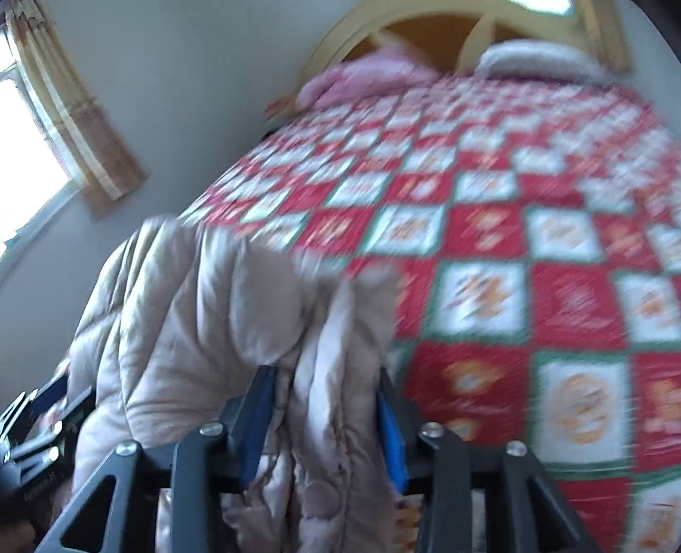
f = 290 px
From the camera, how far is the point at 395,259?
27.1 cm
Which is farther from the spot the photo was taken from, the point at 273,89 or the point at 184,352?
the point at 273,89
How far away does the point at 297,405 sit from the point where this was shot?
10.4 cm
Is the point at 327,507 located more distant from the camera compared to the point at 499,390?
no
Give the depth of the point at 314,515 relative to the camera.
7.8 cm
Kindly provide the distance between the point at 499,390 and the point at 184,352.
18.5 cm
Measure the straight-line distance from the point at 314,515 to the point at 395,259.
22.6 cm
